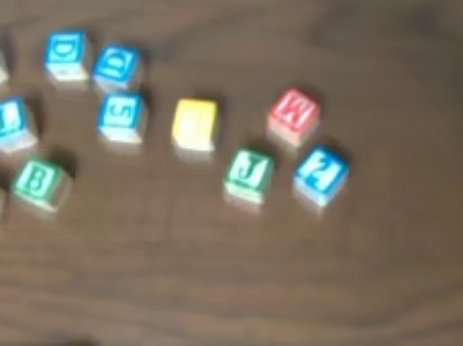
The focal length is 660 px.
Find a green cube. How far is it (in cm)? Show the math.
Location: (251, 165)
Edges: (240, 201), (256, 153)
Size in pixels = sqrt((256 - 240)^2 + (201 - 153)^2) = 51 px
True size ≈ 4.0 cm
Distance from the camera = focal length * true size / size in pixels = 660 * 4.0 / 51 = 51.8 cm
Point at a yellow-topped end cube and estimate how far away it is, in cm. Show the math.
Location: (196, 110)
Edges: (192, 152), (196, 101)
Size in pixels = sqrt((196 - 192)^2 + (152 - 101)^2) = 51 px
True size ≈ 4.0 cm
Distance from the camera = focal length * true size / size in pixels = 660 * 4.0 / 51 = 51.8 cm
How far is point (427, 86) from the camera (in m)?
0.55
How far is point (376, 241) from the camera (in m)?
0.50
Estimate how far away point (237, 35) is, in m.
0.58
